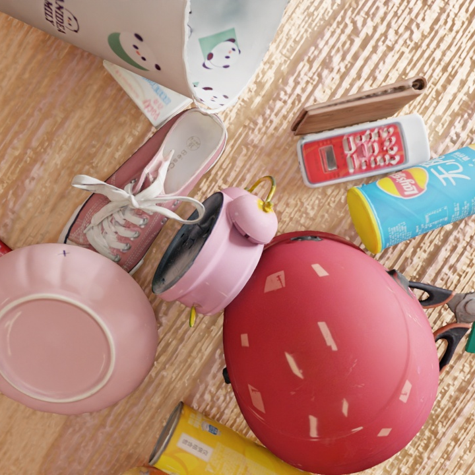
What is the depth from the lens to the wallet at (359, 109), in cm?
59.0
